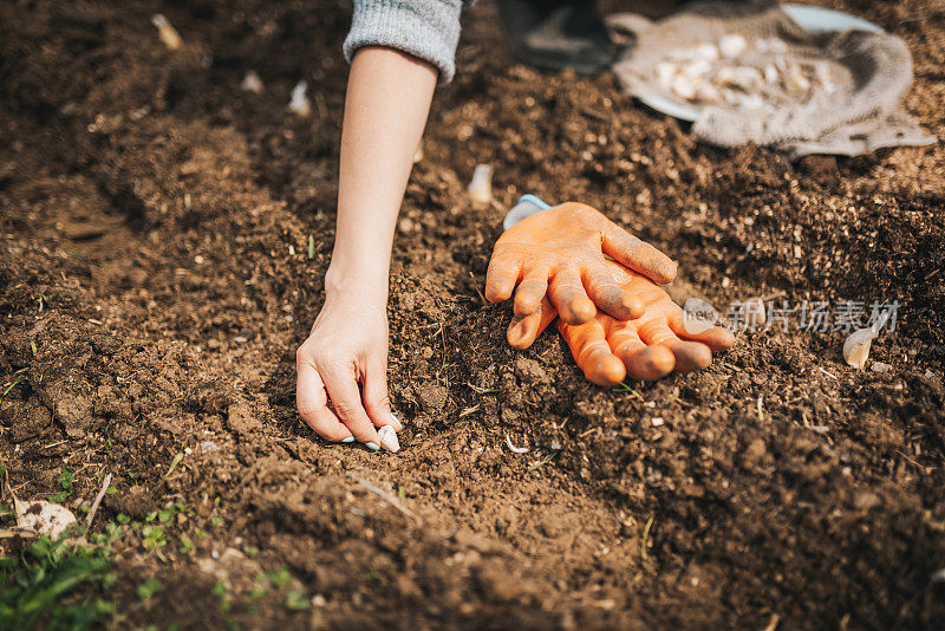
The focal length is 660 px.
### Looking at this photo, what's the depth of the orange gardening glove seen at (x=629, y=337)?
about 501 mm

